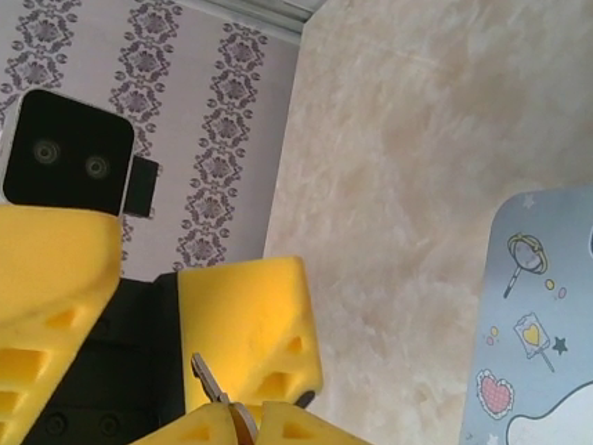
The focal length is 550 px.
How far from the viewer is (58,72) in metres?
0.69

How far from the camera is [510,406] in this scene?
0.20 metres

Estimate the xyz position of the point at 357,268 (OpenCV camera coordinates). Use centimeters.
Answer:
(5.2, 4.1, 48.3)

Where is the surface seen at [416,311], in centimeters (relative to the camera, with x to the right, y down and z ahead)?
(8.4, 6.3, 39.3)

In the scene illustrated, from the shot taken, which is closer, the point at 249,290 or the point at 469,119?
the point at 249,290

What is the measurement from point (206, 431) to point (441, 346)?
11.98 inches

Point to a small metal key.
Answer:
(212, 380)

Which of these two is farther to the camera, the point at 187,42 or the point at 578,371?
the point at 187,42

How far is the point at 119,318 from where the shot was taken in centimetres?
17.3

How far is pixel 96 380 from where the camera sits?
16.1 centimetres

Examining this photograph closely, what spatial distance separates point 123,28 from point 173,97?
0.12 metres

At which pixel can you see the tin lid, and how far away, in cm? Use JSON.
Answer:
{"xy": [590, 361], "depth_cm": 18.0}

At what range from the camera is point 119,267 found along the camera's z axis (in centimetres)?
9.5

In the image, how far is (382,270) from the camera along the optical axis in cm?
44.7

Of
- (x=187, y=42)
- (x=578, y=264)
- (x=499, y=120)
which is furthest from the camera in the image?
(x=187, y=42)

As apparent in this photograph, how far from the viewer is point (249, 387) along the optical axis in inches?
5.20

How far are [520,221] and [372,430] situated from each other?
0.800 feet

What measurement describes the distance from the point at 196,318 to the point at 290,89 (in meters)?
0.71

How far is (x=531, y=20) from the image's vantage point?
1.161 ft
